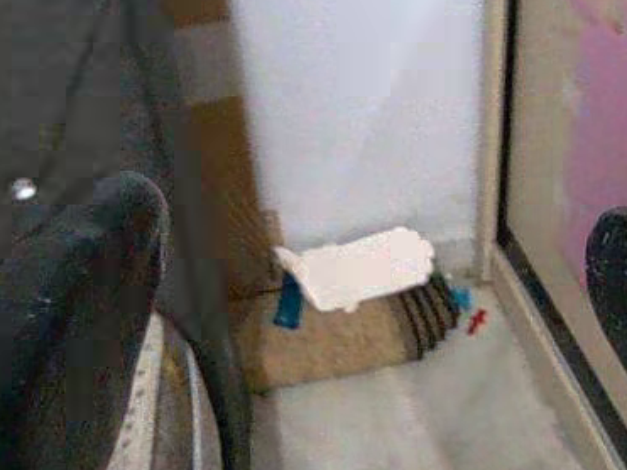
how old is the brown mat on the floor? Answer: can't tell from a photo
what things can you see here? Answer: a whitish blob, a brown mat with dark stripes, a blue strip, a small red thing, a white panel, black gripper parts
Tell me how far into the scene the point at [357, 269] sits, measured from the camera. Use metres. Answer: From the lens, the point at [357, 269] is about 1.136 metres away.
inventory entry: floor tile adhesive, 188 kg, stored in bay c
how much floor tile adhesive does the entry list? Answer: 188 kg
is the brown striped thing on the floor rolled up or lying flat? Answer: lying flat
